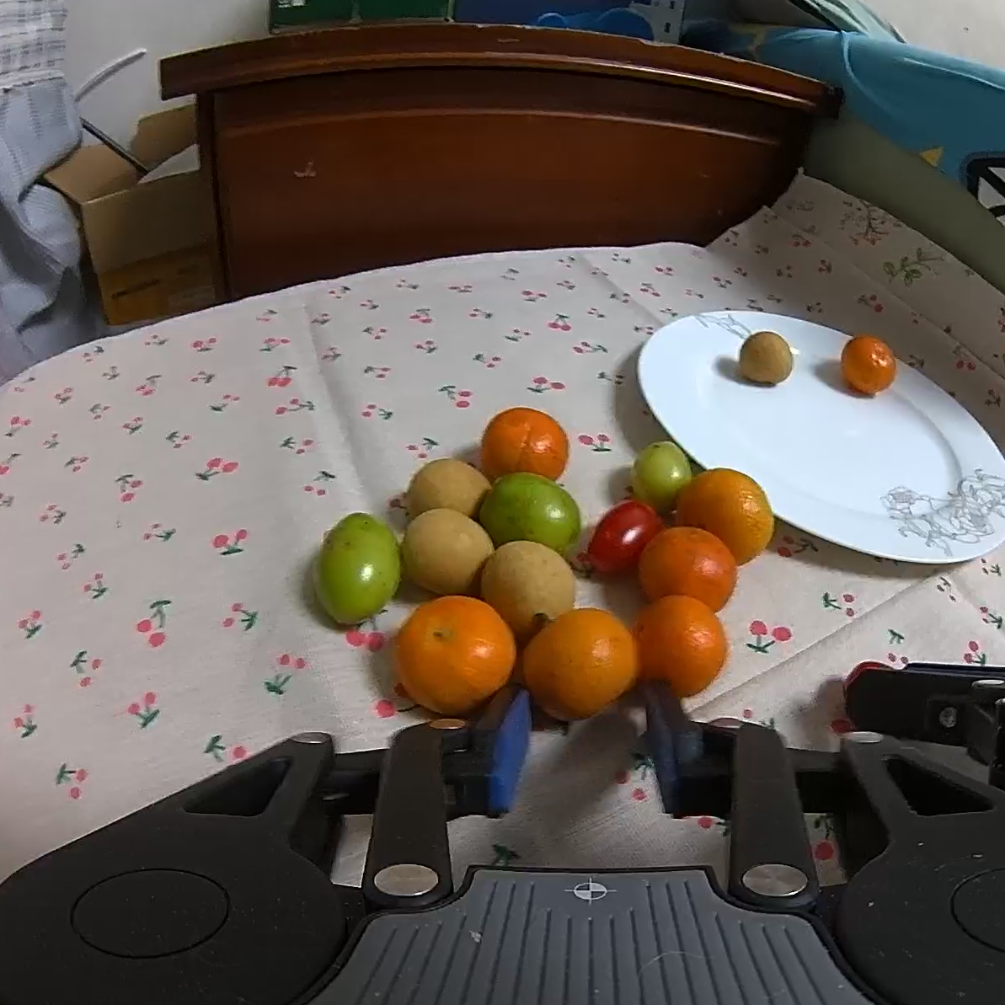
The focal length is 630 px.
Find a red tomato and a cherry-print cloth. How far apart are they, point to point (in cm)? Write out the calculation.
Red tomato: at (630, 523), depth ≈ 20.9 cm
Cherry-print cloth: at (120, 630), depth ≈ 16.5 cm
Difference in the image plane ≈ 17.4 cm
Depth difference = 20.9 - 16.5 = 4.4 cm
Straight-line distance = √(difference in the image plane² + depth difference²) = √(17.4² + 4.4²) = 17.9 cm
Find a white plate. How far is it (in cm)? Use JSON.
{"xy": [896, 474], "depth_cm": 28.0}
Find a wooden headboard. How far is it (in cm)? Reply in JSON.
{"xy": [387, 143], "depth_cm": 33.7}
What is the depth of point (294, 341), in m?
0.292
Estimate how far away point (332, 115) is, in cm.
30.8
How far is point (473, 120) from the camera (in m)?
0.344
